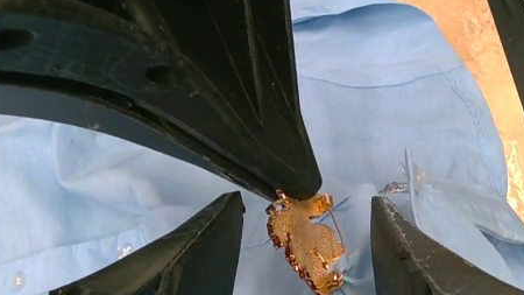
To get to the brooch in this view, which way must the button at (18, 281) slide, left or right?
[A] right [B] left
[A] right

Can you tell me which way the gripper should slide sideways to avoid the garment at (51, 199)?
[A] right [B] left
[A] right

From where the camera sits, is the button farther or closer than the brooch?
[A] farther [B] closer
[A] farther

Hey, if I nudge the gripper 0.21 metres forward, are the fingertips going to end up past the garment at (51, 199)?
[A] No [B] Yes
[B] Yes

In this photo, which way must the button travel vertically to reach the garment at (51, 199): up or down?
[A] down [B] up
[B] up

